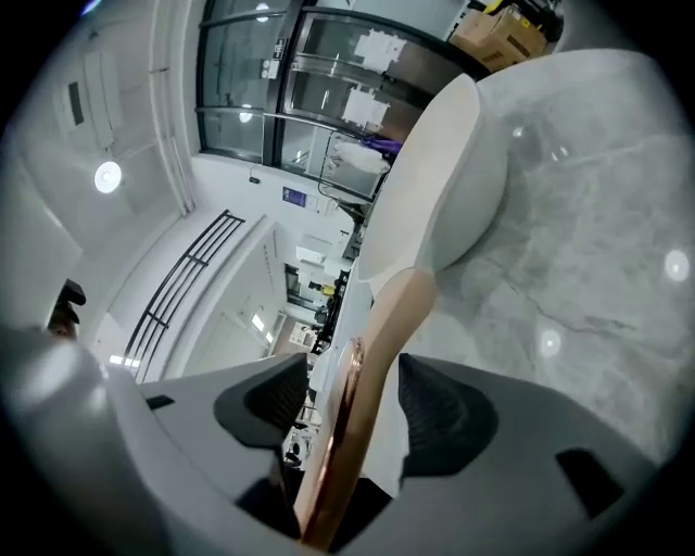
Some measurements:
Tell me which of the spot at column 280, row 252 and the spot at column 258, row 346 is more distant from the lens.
The spot at column 258, row 346.
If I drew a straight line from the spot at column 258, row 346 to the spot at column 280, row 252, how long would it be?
341 cm.
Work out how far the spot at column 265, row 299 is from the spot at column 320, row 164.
417 cm.
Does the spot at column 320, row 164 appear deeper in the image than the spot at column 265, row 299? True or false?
False.
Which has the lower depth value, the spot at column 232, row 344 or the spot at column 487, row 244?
The spot at column 487, row 244.
